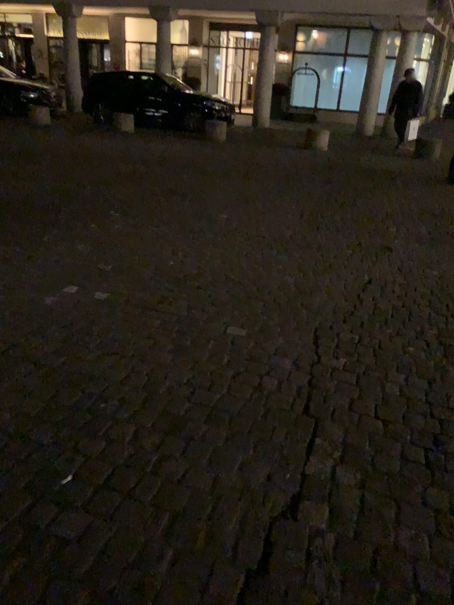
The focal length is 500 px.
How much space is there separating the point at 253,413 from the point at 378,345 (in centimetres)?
95

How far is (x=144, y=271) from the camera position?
336 cm

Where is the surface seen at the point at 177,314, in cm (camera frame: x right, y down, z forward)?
(-27, 10, 279)

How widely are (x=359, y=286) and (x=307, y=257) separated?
59 centimetres

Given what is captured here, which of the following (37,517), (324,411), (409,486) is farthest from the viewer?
(324,411)

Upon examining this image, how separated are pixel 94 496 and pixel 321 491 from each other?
2.38ft

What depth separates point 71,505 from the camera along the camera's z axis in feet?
4.96

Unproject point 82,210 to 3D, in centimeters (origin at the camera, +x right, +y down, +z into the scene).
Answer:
(-133, -79, 465)

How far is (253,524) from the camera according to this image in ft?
4.93

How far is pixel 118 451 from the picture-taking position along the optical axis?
1.74m

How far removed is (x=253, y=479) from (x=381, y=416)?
0.68m

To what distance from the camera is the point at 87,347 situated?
2381mm

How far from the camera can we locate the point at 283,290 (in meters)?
3.23

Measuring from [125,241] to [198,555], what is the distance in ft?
9.43

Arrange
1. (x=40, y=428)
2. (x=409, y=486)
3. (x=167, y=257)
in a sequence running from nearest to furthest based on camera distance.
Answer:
(x=409, y=486)
(x=40, y=428)
(x=167, y=257)

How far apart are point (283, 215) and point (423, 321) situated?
7.60 feet

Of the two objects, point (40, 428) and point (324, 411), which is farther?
point (324, 411)

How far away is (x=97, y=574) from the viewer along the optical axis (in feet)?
4.31

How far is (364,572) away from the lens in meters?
1.38

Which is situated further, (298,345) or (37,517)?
(298,345)

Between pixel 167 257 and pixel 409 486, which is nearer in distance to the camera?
pixel 409 486

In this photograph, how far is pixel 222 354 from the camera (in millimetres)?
2416

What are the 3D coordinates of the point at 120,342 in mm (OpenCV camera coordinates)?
(-513, 228, 2443)
